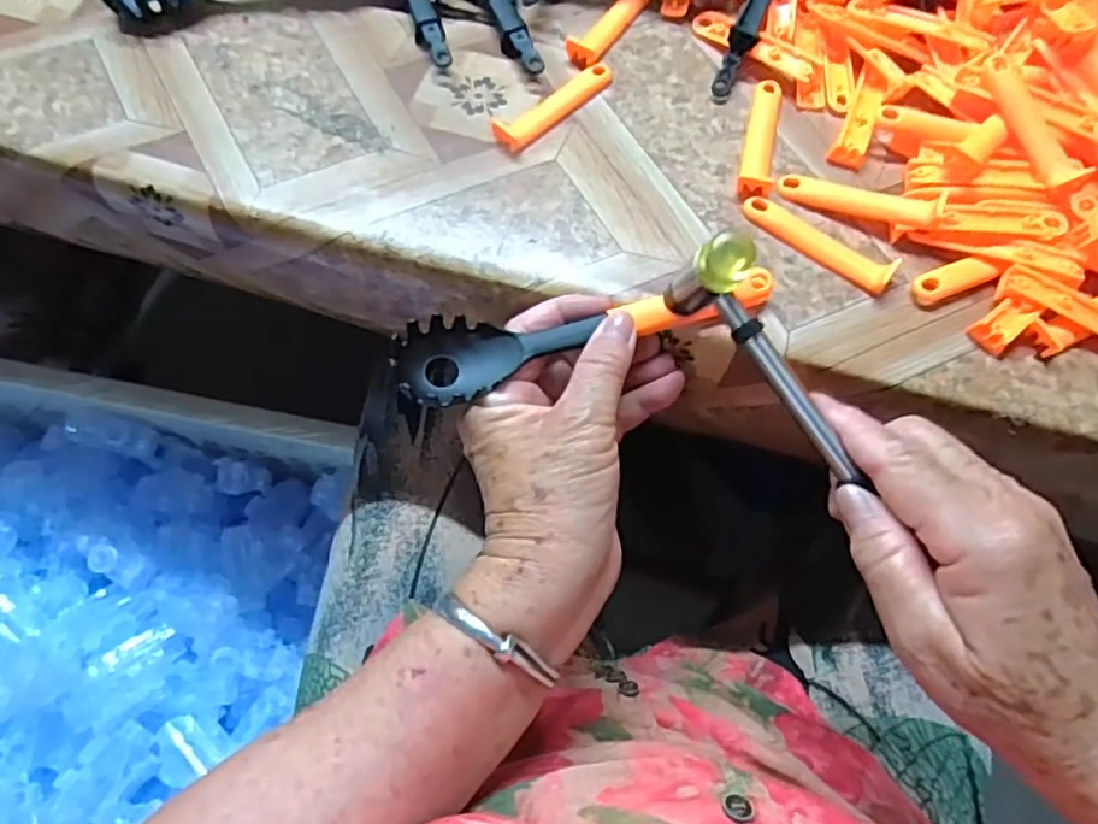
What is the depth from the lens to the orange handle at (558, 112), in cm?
37.9
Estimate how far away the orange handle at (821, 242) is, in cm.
34.6
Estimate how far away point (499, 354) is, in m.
0.301
